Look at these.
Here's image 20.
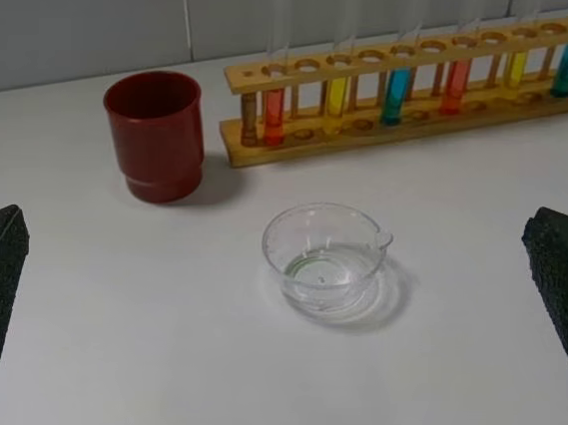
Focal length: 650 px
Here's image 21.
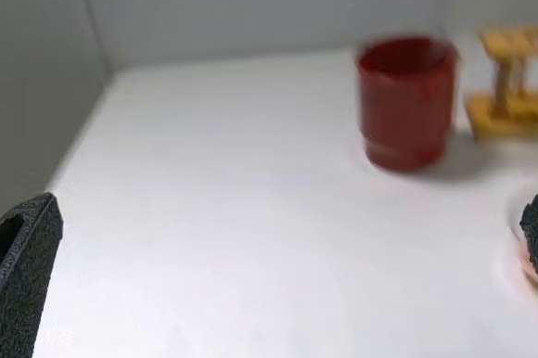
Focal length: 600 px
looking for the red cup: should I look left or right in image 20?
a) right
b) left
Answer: b) left
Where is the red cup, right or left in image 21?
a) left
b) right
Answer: b) right
